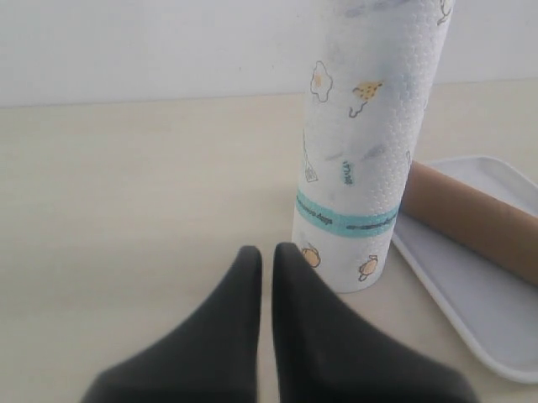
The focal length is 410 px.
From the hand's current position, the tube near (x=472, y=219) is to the right.
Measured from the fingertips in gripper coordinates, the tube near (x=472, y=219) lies 17cm right, 8cm down and 22cm forward.
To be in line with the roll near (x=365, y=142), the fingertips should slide 6cm right.
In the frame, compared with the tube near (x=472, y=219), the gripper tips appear lower.
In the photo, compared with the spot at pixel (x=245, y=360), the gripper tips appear higher.
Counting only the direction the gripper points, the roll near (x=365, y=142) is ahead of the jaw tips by 16cm.
